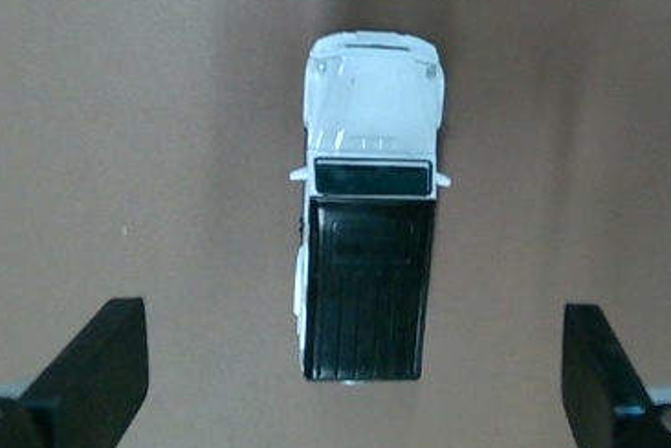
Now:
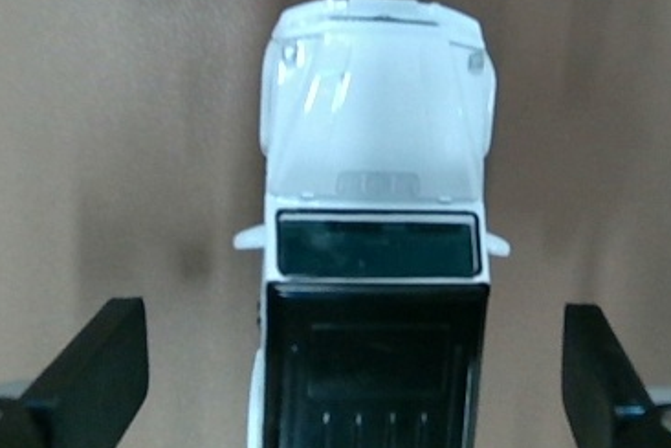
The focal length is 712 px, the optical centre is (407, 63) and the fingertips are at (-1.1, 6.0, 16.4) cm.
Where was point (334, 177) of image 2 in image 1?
[347, 139]
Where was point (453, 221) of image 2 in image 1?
[416, 165]
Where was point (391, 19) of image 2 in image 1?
[381, 46]
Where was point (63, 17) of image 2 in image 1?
[177, 42]
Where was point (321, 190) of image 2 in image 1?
[339, 147]
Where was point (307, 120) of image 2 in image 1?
[331, 107]
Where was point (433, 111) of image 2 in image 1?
[405, 101]
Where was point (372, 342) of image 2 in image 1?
[369, 232]
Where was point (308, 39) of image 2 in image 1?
[332, 59]
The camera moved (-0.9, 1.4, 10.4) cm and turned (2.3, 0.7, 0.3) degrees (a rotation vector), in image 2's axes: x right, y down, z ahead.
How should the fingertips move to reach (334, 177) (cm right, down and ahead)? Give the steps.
Same point in image 1: (347, 139)
Lens distortion: small
Corrected for the turn = (347, 139) rotated by (-2.3, -0.7, -0.3) degrees = (338, 168)
Disparity in y = 168 - 177 = -9 px, too small to triangulate
Estimated depth ≈ 14.6 cm
Right of the camera = (x - centre x) * depth / focal length = (334 - 407) * 14.6 / 712 = -1.5 cm
Down from the camera = (y - centre y) * depth / focal length = (177 - 63) * 14.6 / 712 = 2.3 cm
From the fingertips = (right, down, depth) - fingertips = (-1.5, 2.3, 14.6) - (-1.1, 6.0, 16.4) = (-0.4, -3.7, -1.8) cm
Between the fingers? no
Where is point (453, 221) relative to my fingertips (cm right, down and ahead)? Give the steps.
Same point in image 1: (416, 165)
Lens distortion: small
Corrected for the turn = (416, 165) rotated by (-2.3, -0.7, -0.3) degrees = (408, 194)
Disparity in x = 408 - 453 = -45 px
Pixels from centre = 408 - 407 = 1 px
Depth = (focal length * move right - pixels from centre * move ahead) / disparity = (712 * (-0.9) - 1 * 10.4) / (-45) = (-640.8 - 10.4) / (-45) = -651.2 / (-45) = 14.5 cm
Right of the camera = (x - centre x) * depth / focal length = (453 - 407) * 14.5 / 712 = 0.9 cm
Down from the camera = (y - centre y) * depth / focal length = (221 - 63) * 14.5 / 712 = 3.2 cm
From the fingertips = (right, down, depth) - fingertips = (0.9, 3.2, 14.5) - (-1.1, 6.0, 16.4) = (2.0, -2.8, -1.9) cm
Between the fingers? no
